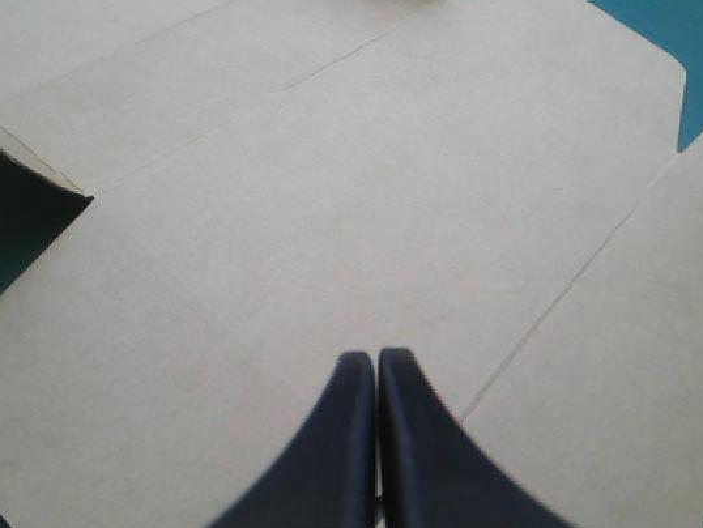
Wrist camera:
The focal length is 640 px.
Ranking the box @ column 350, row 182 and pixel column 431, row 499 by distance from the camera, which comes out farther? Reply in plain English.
I'd go with the box @ column 350, row 182.
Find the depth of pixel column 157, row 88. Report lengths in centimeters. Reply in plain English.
35.8 cm, roughly.
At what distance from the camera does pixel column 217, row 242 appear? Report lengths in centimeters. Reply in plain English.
Pixel column 217, row 242 sits about 30.7 cm away.
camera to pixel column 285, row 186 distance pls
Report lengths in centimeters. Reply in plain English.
The depth is 33.1 cm.
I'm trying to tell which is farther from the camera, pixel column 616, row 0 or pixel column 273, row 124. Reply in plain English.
Pixel column 616, row 0 lies farther out.
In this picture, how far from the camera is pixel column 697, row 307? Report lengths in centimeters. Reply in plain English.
The camera is 32.1 cm from pixel column 697, row 307.
